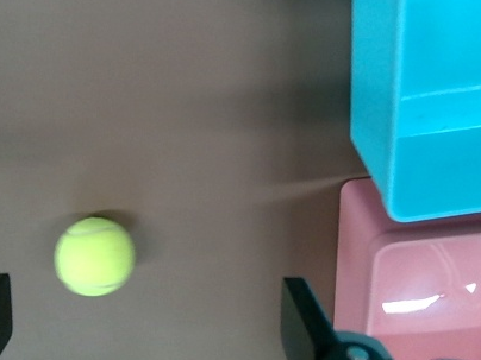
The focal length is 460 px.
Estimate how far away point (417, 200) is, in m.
0.336
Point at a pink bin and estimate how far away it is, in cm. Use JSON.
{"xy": [439, 308], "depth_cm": 49.5}
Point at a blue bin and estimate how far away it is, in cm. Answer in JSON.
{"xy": [463, 12], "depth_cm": 36.3}
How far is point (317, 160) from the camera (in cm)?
41.7
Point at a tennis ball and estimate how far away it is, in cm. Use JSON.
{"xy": [94, 257], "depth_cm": 39.9}
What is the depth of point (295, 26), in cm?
36.5
